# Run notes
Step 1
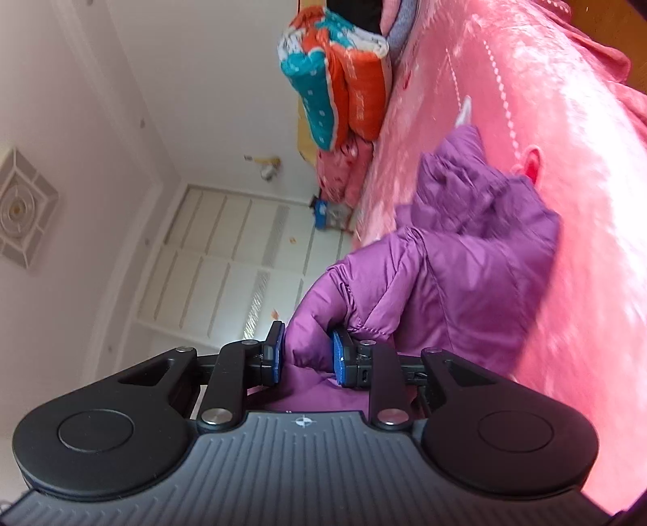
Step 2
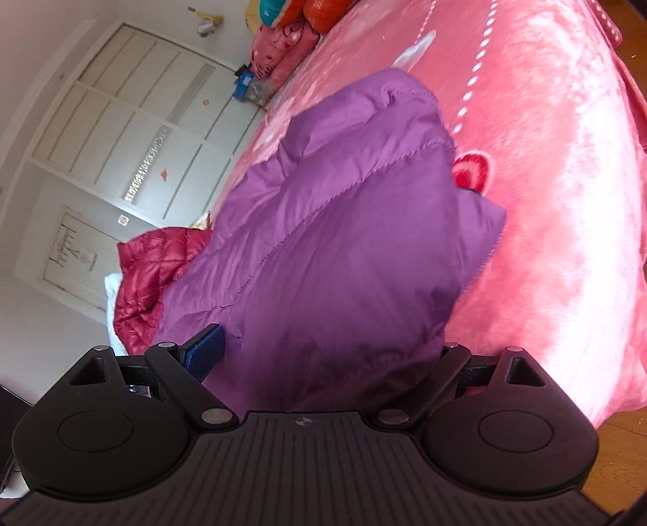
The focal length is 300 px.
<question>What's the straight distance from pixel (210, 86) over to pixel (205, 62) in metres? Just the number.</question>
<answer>0.28</answer>
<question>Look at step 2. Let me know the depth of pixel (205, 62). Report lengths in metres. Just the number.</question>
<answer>2.18</answer>
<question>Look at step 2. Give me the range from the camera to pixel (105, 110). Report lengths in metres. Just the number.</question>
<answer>1.92</answer>
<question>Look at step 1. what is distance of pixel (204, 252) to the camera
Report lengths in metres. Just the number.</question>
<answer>2.83</answer>
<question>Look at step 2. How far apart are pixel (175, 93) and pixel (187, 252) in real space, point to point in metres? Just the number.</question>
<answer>2.32</answer>
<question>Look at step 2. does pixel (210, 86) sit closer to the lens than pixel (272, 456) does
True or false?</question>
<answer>false</answer>
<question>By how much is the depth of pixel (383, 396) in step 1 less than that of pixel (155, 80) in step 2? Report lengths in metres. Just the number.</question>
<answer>1.97</answer>
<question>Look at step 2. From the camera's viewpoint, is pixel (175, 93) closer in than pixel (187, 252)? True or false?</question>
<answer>false</answer>
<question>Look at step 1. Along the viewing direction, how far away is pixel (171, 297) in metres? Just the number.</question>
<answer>2.65</answer>
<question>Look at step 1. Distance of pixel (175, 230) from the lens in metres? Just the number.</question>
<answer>2.91</answer>
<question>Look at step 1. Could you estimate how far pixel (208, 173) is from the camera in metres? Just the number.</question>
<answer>2.78</answer>
